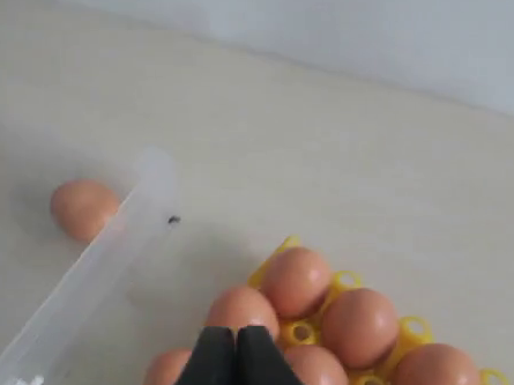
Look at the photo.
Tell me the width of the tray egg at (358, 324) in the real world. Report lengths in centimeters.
My estimate is 4.3 cm.
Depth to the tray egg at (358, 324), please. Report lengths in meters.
About 0.309 m.
